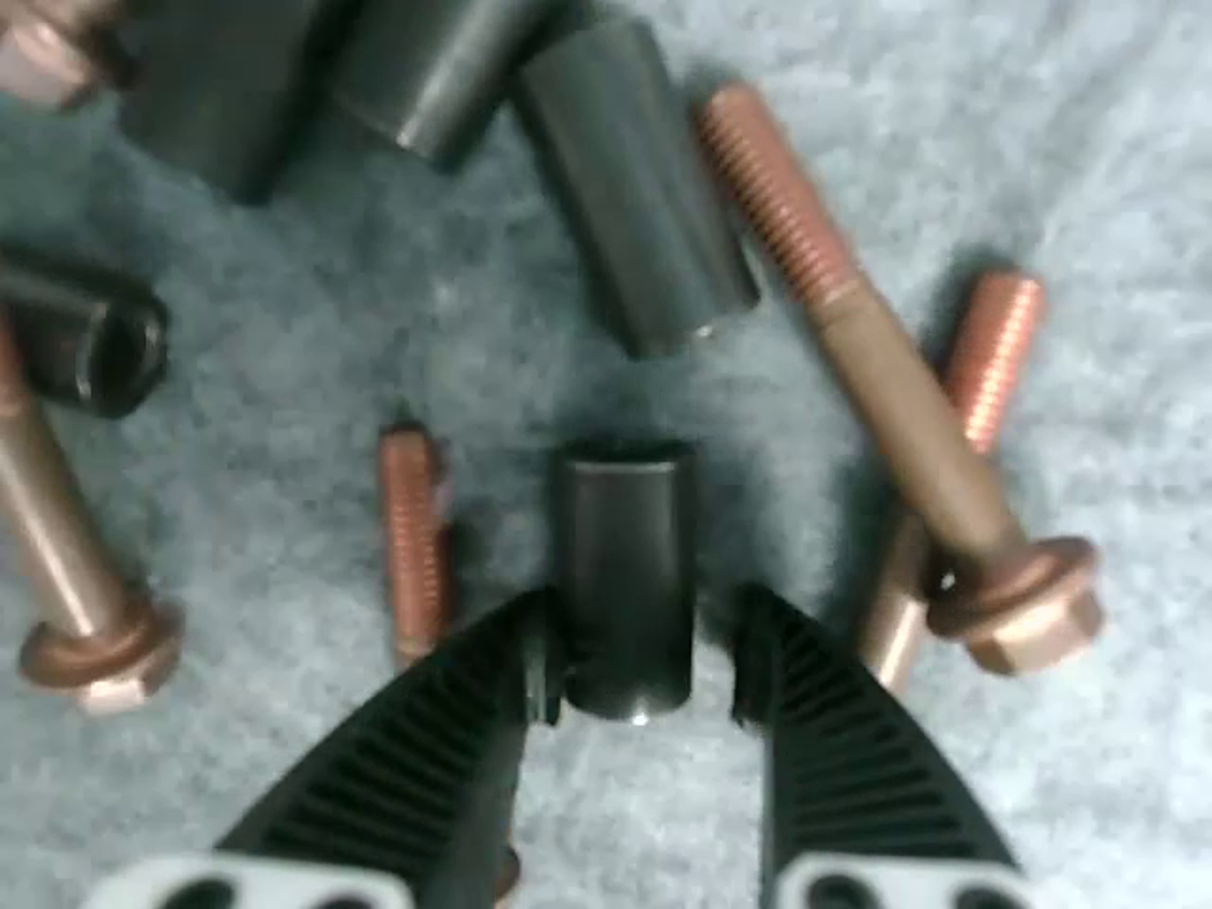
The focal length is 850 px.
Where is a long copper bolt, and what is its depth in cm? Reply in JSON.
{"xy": [995, 336], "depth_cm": 9.5}
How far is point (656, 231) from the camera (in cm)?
9.1
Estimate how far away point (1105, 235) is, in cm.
9.6
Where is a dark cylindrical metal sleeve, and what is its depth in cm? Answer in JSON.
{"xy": [625, 502], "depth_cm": 10.4}
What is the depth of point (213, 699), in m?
0.12
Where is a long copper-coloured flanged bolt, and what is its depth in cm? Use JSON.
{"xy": [1025, 610], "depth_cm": 9.3}
